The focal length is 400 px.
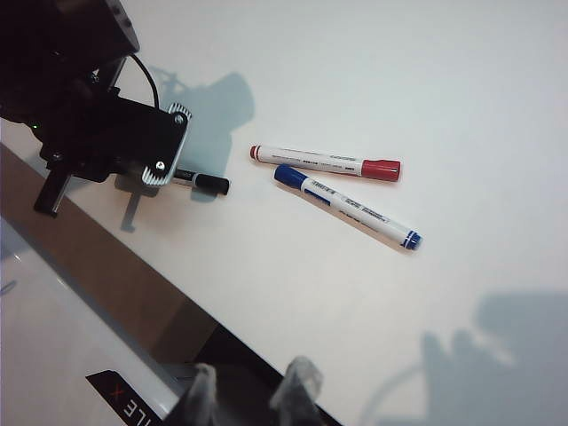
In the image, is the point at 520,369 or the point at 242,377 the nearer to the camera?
the point at 520,369

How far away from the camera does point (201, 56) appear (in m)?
0.46

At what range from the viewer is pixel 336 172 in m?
0.37

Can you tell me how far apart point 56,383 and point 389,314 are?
345mm

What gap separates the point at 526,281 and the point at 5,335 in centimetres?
52.6

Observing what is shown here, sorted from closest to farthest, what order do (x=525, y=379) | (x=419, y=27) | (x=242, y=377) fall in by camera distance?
(x=525, y=379) → (x=419, y=27) → (x=242, y=377)

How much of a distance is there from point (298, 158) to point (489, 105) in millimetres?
170

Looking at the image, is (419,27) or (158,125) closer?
(158,125)

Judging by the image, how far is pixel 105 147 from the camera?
0.33 metres

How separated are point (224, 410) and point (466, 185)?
0.57 metres

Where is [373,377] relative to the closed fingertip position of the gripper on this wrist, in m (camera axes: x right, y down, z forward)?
(0.075, 0.094, 0.225)

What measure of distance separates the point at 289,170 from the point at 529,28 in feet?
0.79

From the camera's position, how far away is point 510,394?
11.38 inches

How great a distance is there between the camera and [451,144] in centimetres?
34.7

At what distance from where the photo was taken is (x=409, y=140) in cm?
36.0

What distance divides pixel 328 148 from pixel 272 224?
90 millimetres

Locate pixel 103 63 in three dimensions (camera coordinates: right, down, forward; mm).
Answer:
(-128, -102, 280)

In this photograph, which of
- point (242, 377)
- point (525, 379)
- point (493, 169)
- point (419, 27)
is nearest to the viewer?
point (525, 379)

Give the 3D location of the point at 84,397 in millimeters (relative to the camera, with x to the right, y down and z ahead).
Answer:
(-203, 184, 402)

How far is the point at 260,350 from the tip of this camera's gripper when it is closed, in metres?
0.27

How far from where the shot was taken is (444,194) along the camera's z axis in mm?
339

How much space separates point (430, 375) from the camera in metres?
0.31

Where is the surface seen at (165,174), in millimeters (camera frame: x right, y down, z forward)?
(-101, -31, 331)

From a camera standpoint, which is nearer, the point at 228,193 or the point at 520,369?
the point at 520,369

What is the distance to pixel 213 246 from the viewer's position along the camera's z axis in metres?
0.40

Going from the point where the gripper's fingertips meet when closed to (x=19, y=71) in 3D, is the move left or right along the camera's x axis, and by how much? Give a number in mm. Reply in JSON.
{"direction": "left", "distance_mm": 168}

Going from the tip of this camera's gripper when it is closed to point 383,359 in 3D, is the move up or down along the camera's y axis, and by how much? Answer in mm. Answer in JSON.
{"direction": "down", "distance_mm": 80}
